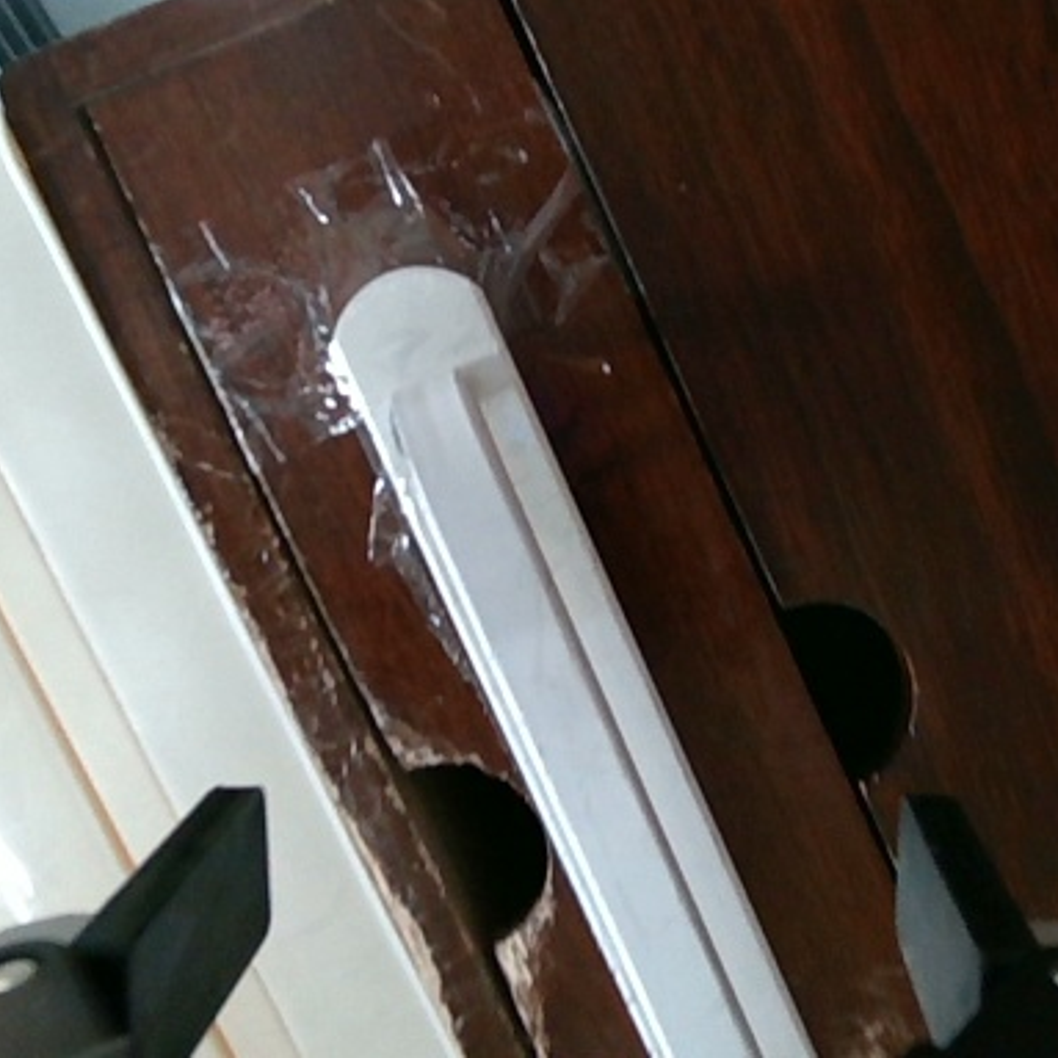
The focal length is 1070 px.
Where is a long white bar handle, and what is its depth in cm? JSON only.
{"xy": [509, 564], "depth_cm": 17.8}
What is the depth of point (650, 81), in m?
0.21
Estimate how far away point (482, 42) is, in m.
0.21
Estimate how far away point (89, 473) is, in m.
0.20
